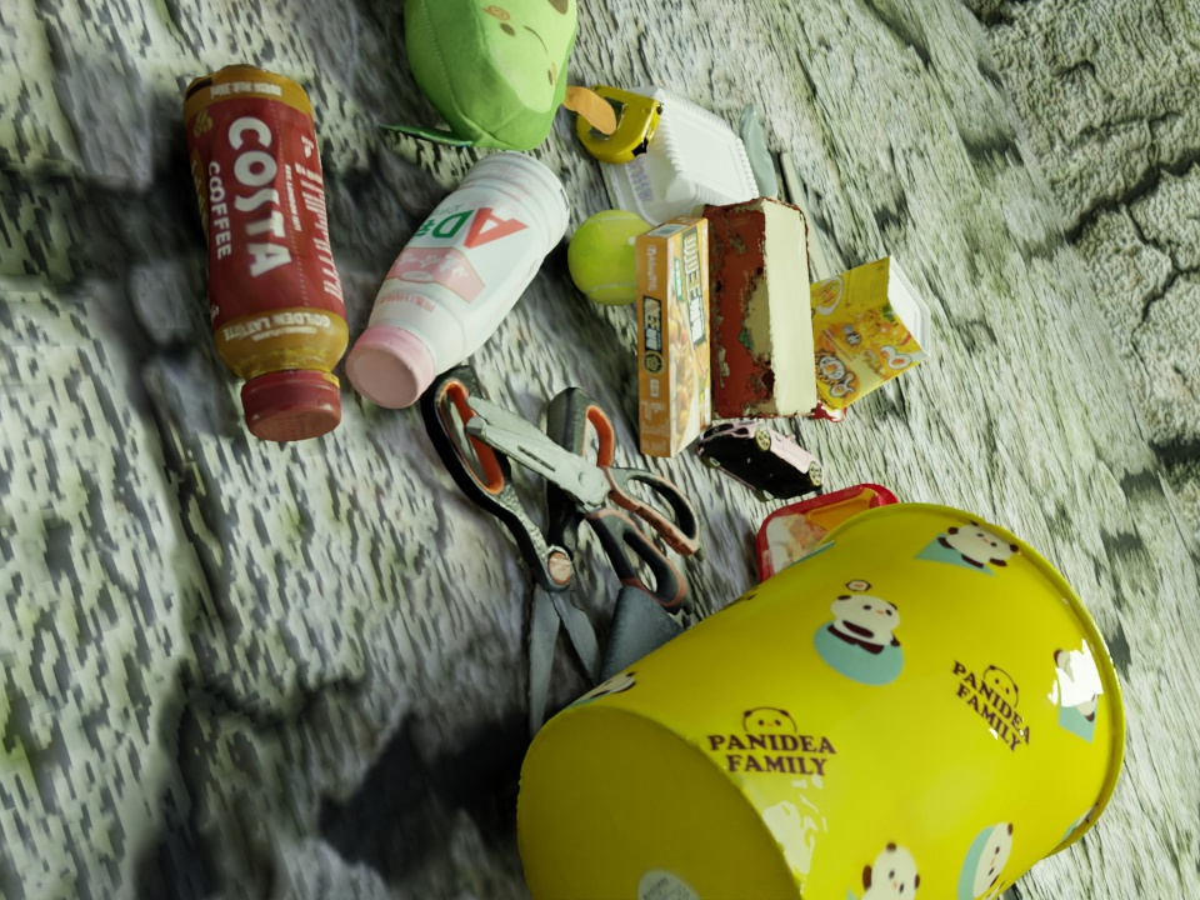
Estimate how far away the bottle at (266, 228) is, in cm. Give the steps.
Edges: (242, 64), (296, 440)
Real size ≈ 17.7 cm
Size in the image = √((296 − 242)² + (440 − 64)²) = 380 px
Focal length ≈ 1150 px
Depth = focal length × real size ÷ size in the image = 1150 × 17.7 ÷ 380 = 53.6 cm
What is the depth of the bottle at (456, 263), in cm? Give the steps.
Edges: (542, 162), (365, 398)
Real size ≈ 16.5 cm
Size in the image = √((542 − 365)² + (398 − 162)²) = 295 px
Depth = focal length × real size ÷ size in the image = 1150 × 16.5 ÷ 295 = 64.3 cm
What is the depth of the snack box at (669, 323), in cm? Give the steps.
Edges: (672, 220), (675, 455)
Real size ≈ 16.1 cm
Size in the image = √((675 − 672)² + (455 − 220)²) = 235 px
Depth = focal length × real size ÷ size in the image = 1150 × 16.1 ÷ 235 = 78.8 cm
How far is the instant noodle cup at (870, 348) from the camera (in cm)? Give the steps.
Edges: (841, 273), (841, 420)
Real size ≈ 13.3 cm
Size in the image = 420 − 273 = 147 px
Depth = focal length × real size ÷ size in the image = 1150 × 13.3 ÷ 147 = 104.0 cm
